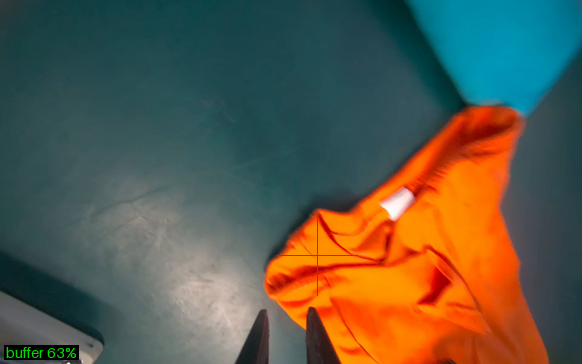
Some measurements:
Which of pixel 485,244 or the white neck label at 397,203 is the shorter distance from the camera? The white neck label at 397,203 is nearer.
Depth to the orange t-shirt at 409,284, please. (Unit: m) About 0.197 m from the camera.
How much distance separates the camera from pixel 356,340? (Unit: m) It's 0.188 m away.
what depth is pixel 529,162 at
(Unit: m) The camera is 0.223 m from pixel 529,162.
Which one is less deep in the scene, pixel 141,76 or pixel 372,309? Pixel 141,76, it seems.
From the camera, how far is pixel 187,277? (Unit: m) Depth: 0.162 m.
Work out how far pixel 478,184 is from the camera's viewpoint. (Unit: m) Its depth is about 0.186 m.
